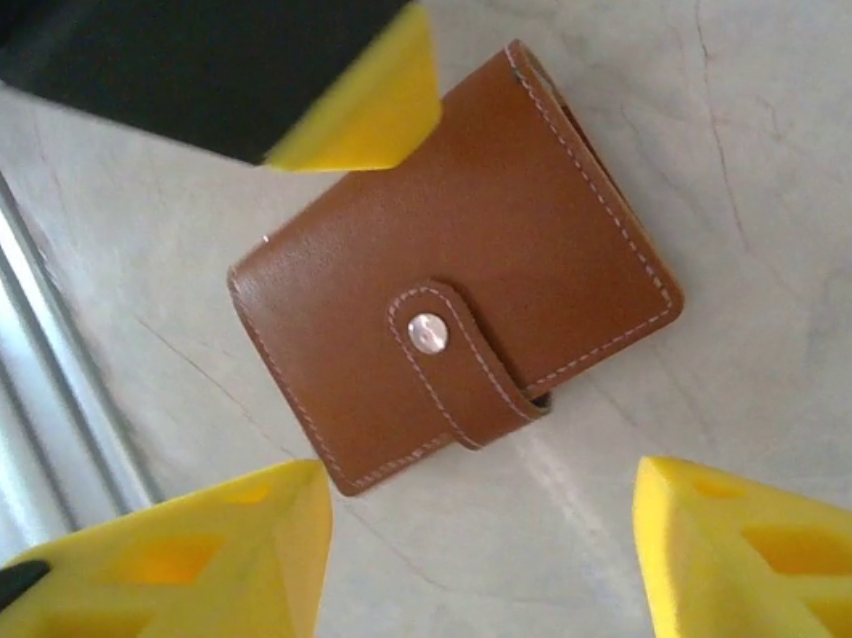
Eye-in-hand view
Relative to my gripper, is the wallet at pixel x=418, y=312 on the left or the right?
Left.
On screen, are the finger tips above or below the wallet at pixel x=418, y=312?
Below.
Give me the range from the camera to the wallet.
150 millimetres.
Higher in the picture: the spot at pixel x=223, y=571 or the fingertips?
The fingertips.
